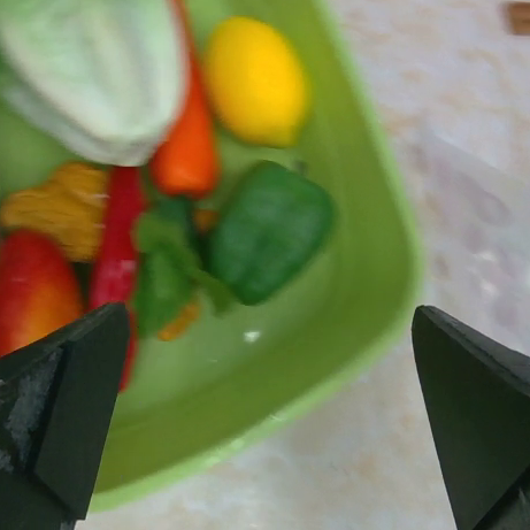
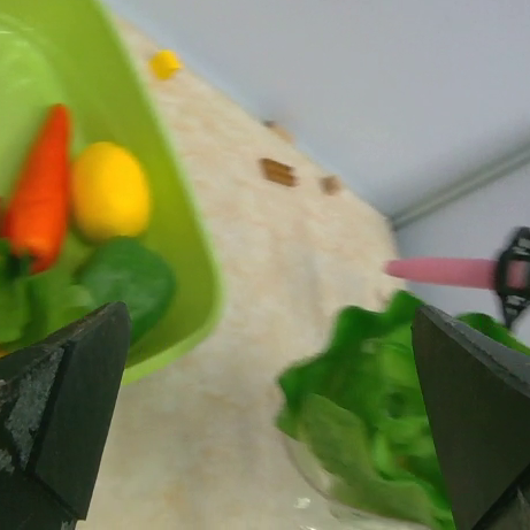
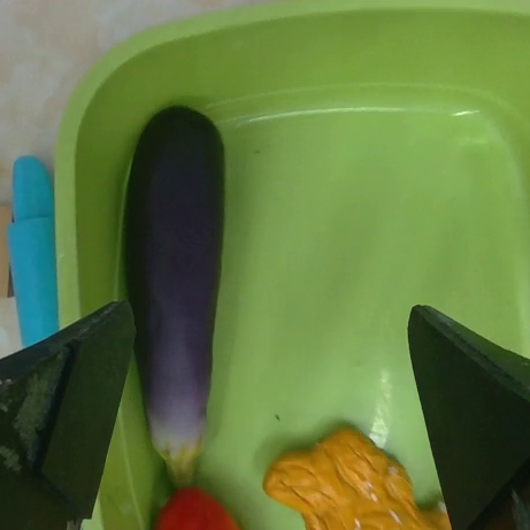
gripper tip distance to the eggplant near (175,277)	106 millimeters
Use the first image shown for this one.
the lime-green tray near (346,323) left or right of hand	right
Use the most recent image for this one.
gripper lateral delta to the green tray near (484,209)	132 millimeters to the right
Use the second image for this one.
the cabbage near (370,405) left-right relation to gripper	right
